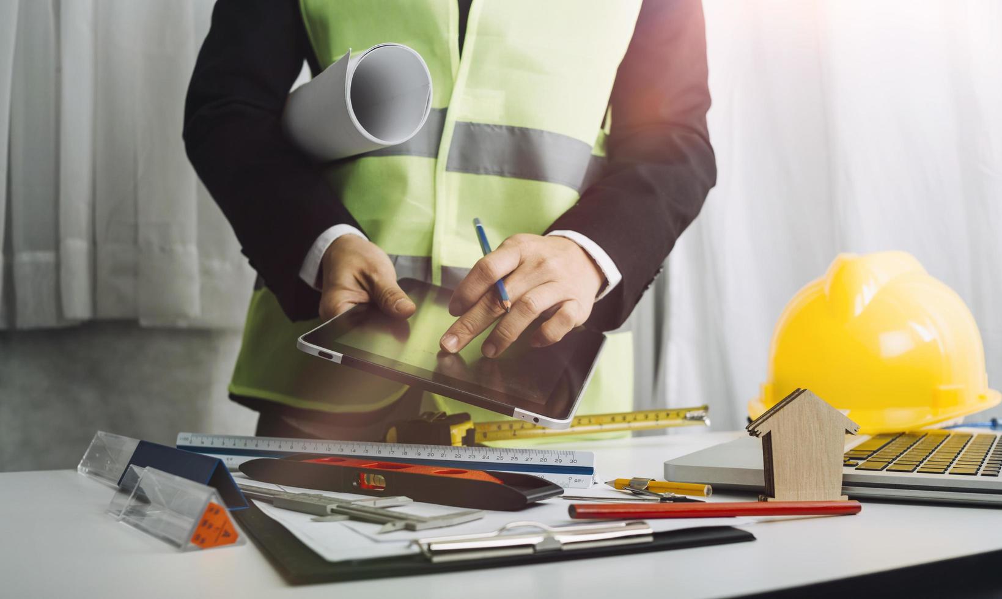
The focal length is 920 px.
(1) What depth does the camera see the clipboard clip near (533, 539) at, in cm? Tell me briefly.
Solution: The estimated depth of the clipboard clip near (533, 539) from the camera is 49.6 cm.
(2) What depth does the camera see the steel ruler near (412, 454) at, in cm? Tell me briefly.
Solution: The estimated depth of the steel ruler near (412, 454) from the camera is 71.5 cm.
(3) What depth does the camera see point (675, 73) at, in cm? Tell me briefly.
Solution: The estimated depth of point (675, 73) from the camera is 119.9 cm.
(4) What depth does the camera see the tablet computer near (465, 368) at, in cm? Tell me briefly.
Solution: The estimated depth of the tablet computer near (465, 368) from the camera is 80.3 cm.
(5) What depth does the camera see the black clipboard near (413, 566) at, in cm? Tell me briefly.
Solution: The estimated depth of the black clipboard near (413, 566) from the camera is 47.1 cm.
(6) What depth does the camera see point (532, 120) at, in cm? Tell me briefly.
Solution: The estimated depth of point (532, 120) from the camera is 113.5 cm.
